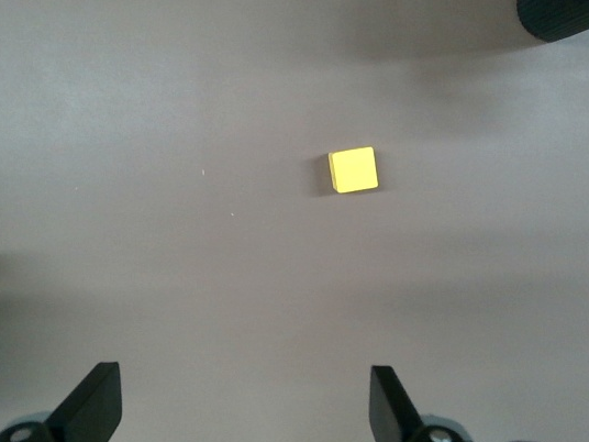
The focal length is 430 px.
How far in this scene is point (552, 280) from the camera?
23.59 inches

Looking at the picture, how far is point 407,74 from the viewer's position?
0.55m

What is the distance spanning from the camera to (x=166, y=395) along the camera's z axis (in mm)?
614

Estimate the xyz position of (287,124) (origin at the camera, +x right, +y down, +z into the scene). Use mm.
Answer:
(-10, -125, 555)

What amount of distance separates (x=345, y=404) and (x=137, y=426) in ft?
1.02

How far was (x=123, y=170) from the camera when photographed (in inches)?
21.97

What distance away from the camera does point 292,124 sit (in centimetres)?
55.5

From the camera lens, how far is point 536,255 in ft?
1.94

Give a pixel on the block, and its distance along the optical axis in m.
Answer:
(353, 168), 0.516 m

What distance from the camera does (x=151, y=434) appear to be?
625 millimetres

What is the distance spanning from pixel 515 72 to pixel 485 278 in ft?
0.90

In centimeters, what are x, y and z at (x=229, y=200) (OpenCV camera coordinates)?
(-8.8, -2.7, 56.9)

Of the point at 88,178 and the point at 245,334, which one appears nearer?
the point at 88,178

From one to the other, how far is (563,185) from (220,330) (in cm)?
50.7

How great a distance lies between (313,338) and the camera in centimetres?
60.5

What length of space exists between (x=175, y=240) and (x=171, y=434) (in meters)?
0.30

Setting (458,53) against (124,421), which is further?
(124,421)
